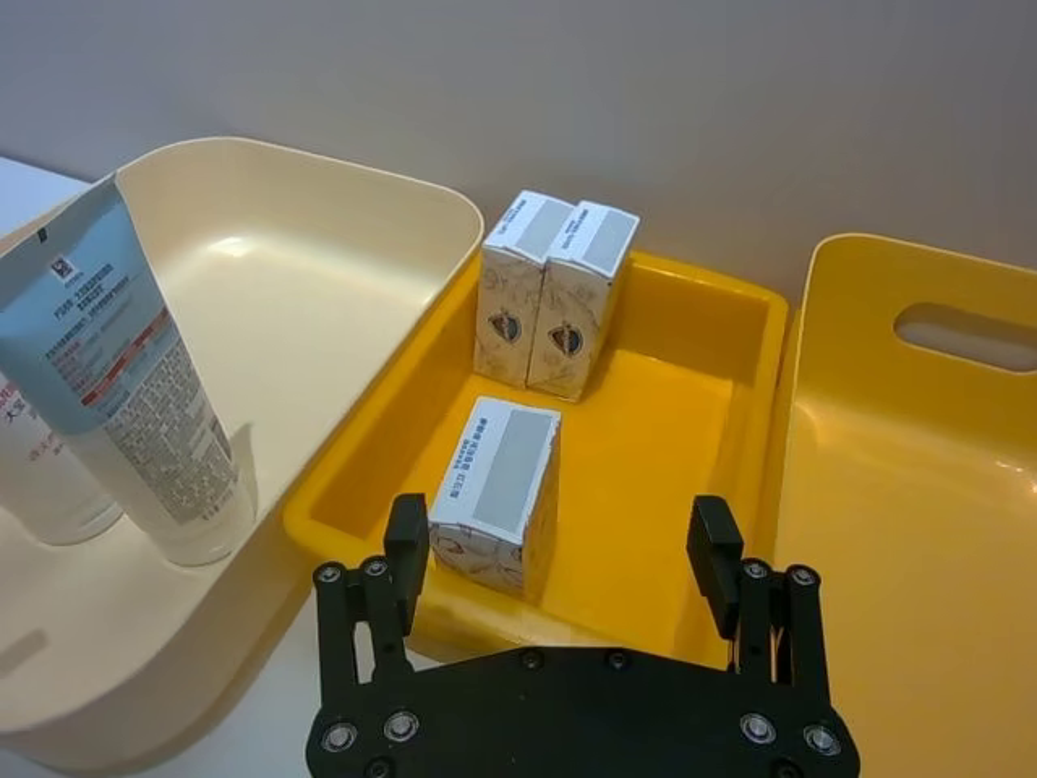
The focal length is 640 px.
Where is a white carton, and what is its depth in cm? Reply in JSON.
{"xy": [527, 227], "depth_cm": 33.9}
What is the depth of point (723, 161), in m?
0.337
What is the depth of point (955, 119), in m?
0.284
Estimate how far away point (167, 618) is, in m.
0.294
